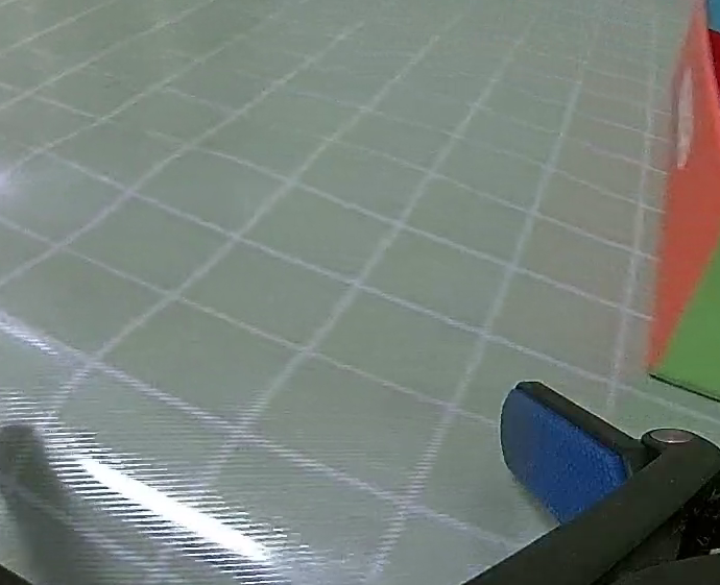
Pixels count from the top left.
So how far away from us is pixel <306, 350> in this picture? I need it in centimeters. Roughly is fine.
18
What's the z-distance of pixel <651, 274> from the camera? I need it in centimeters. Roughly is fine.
23
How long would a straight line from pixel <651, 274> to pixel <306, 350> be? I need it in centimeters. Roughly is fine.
12
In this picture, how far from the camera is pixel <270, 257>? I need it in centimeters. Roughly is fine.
20
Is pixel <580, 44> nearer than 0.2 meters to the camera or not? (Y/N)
N
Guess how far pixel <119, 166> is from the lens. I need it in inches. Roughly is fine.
9
